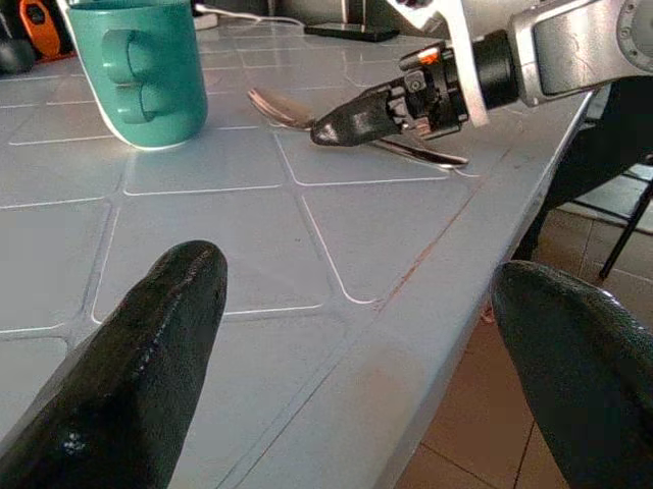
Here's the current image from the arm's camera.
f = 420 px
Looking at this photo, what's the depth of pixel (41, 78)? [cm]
approximately 48.4 cm
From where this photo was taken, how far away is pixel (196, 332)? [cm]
approximately 8.0 cm
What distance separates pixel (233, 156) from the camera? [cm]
approximately 29.6 cm
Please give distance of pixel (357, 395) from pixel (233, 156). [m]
approximately 0.207 m
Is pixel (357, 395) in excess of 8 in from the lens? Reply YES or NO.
NO
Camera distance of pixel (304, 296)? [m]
approximately 0.183 m
